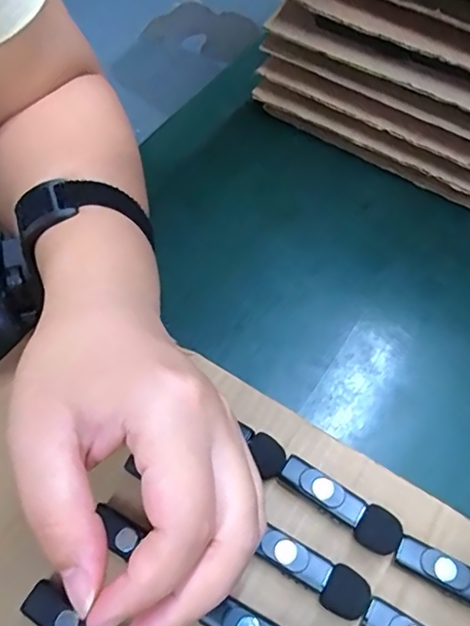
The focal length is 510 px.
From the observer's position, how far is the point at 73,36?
324 mm

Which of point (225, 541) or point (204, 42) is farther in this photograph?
point (204, 42)

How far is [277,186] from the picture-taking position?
37.1 cm

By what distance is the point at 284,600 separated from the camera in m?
0.24

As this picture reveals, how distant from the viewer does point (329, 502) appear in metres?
0.24

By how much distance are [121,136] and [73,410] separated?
21.2cm

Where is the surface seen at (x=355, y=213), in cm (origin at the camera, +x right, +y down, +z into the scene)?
(8.5, -6.9, 35.1)

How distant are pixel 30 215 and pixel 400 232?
9.00 inches

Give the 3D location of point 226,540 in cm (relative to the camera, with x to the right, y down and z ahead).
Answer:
(-0.2, 7.5, 16.8)

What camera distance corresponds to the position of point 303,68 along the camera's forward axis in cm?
35.6

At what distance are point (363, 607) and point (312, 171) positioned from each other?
0.28 meters

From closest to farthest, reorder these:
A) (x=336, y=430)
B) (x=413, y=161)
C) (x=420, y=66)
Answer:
(x=336, y=430)
(x=420, y=66)
(x=413, y=161)

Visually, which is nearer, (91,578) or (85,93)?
(91,578)

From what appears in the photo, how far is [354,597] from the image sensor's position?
0.23 metres

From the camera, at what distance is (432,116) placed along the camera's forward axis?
321 millimetres

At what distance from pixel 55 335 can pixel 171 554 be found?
0.09 meters

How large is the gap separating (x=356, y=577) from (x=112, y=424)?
0.466ft

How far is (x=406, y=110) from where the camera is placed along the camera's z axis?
0.33 metres

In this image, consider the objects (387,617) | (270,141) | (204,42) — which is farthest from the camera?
(204,42)

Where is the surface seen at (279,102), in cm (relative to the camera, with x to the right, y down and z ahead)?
(3.4, -15.7, 38.4)

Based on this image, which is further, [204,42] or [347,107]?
[204,42]

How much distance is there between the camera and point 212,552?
0.548ft

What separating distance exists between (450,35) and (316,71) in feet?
0.30
